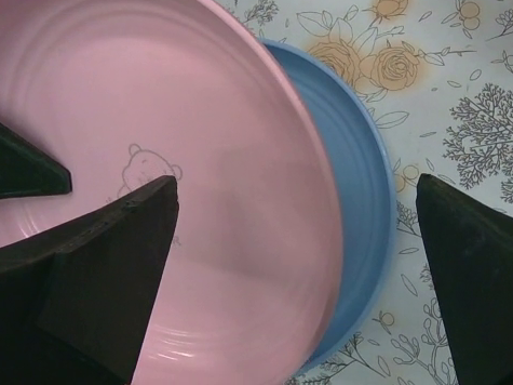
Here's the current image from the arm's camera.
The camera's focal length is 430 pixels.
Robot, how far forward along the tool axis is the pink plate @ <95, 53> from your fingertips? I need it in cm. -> 6.1 cm
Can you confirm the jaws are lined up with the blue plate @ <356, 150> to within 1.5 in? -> no
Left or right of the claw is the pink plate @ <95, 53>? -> left
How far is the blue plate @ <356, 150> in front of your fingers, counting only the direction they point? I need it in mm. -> 68 mm
